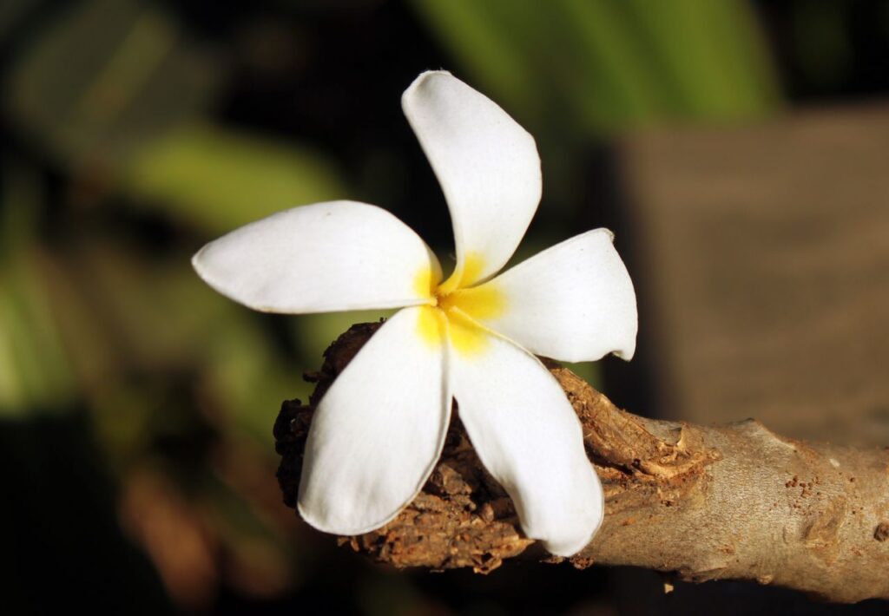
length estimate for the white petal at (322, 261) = 1.4 in.
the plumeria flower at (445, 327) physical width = 2.7 in.
